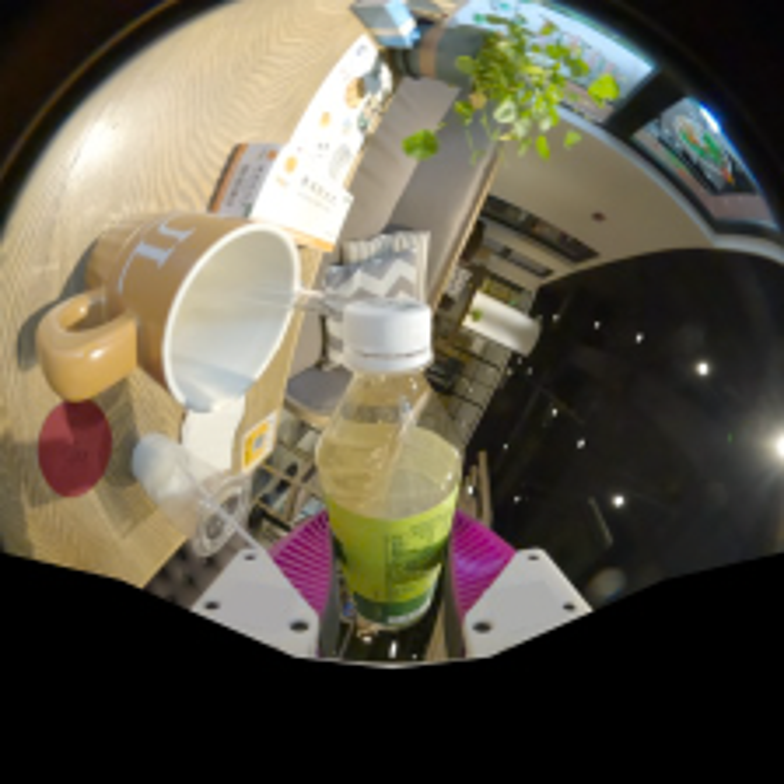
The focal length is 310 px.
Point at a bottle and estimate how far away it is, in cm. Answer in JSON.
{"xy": [390, 456], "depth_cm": 9.0}
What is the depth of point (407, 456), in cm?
9.1
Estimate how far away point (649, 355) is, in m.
2.079
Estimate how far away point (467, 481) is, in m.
5.991
